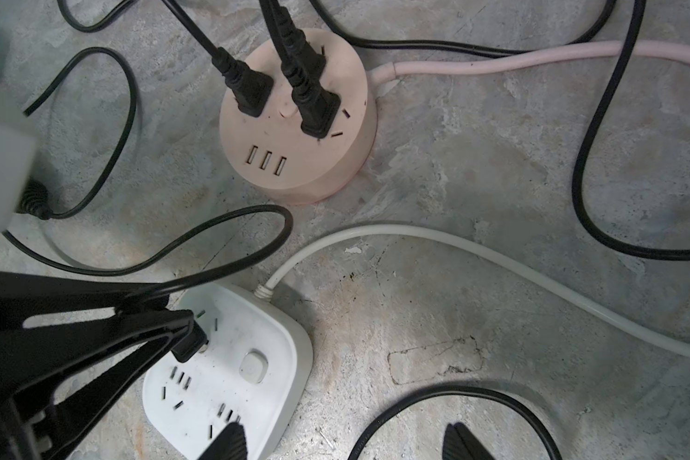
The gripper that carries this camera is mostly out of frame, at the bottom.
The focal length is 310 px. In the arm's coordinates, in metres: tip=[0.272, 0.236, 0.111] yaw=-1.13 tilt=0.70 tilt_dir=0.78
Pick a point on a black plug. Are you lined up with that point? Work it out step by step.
Black plug: at (250, 84)
Spot straight below the gripper: (387, 383)
Error right in the picture: about -0.078 m
Error up in the picture: about 0.175 m
Picture right, in the arm's axes = (cos(yaw), sin(yaw)) = (cos(-1.13), sin(-1.13)) = (0.427, -0.904)
Picture up, in the arm's axes = (-sin(yaw), cos(yaw)) = (0.904, 0.427)
Move = error right * picture right + error up * picture up = -0.078 * (0.427, -0.904) + 0.175 * (0.904, 0.427) = (0.125, 0.145) m
Target = tip + move = (0.272, 0.236) + (0.125, 0.145) = (0.397, 0.381) m
Length of the move = sqrt(0.125^2 + 0.145^2) = 0.191 m
Lined up (within 0.02 m)? 0.191 >= 0.02, so no
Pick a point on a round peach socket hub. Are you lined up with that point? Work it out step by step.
Round peach socket hub: at (299, 167)
Spot straight below the gripper: (387, 383)
Error right in the picture: about -0.049 m
Error up in the picture: about 0.127 m
Picture right, in the arm's axes = (cos(yaw), sin(yaw)) = (cos(-1.13), sin(-1.13)) = (0.427, -0.904)
Picture up, in the arm's axes = (-sin(yaw), cos(yaw)) = (0.904, 0.427)
Move = error right * picture right + error up * picture up = -0.049 * (0.427, -0.904) + 0.127 * (0.904, 0.427) = (0.094, 0.099) m
Target = tip + move = (0.272, 0.236) + (0.094, 0.099) = (0.366, 0.335) m
Length of the move = sqrt(0.094^2 + 0.099^2) = 0.137 m
Lined up (within 0.02 m)? 0.137 >= 0.02, so no
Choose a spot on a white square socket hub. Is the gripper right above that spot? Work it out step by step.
White square socket hub: at (240, 381)
Spot straight below the gripper: (387, 383)
Error right in the picture: about -0.086 m
Error up in the picture: about 0.002 m
Picture right, in the arm's axes = (cos(yaw), sin(yaw)) = (cos(-1.13), sin(-1.13)) = (0.427, -0.904)
Picture up, in the arm's axes = (-sin(yaw), cos(yaw)) = (0.904, 0.427)
Move = error right * picture right + error up * picture up = -0.086 * (0.427, -0.904) + 0.002 * (0.904, 0.427) = (-0.035, 0.079) m
Target = tip + move = (0.272, 0.236) + (-0.035, 0.079) = (0.237, 0.315) m
Length of the move = sqrt((-0.035)^2 + 0.079^2) = 0.086 m
Lined up (within 0.02 m)? 0.086 >= 0.02, so no
